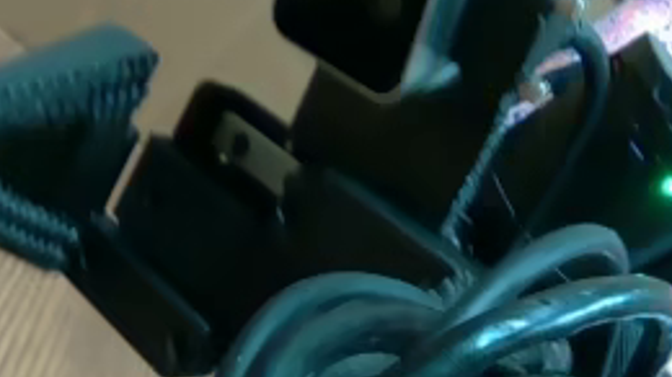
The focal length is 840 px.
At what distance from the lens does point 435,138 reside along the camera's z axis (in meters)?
0.198

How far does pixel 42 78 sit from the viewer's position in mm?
185

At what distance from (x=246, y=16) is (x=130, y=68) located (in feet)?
2.023

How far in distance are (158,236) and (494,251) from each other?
0.096 metres

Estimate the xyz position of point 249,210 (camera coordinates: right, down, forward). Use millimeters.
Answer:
(-22, 6, 210)

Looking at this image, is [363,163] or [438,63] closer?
[438,63]

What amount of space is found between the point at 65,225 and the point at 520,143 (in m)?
0.128

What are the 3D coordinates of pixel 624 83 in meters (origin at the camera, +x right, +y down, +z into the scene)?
(0.075, -0.027, 0.237)

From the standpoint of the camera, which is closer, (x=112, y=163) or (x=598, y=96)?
(x=112, y=163)

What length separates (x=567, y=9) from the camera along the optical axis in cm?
17.9

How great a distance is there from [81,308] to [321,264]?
51.3 centimetres

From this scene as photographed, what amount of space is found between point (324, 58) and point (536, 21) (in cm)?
4.6

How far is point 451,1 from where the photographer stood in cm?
17.8

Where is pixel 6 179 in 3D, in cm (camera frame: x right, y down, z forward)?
(-7.7, -0.2, 19.1)

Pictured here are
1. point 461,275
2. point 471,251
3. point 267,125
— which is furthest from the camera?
point 471,251

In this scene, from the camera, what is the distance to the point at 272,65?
2.716 feet

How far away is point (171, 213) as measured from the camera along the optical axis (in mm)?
219

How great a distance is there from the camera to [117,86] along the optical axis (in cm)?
20.3

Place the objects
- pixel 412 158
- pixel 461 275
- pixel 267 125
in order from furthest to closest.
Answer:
pixel 267 125
pixel 412 158
pixel 461 275

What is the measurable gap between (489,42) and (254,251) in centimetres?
7.2

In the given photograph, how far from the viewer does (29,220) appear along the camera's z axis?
7.91 inches

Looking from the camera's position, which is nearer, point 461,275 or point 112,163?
point 461,275

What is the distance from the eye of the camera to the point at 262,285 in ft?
0.668
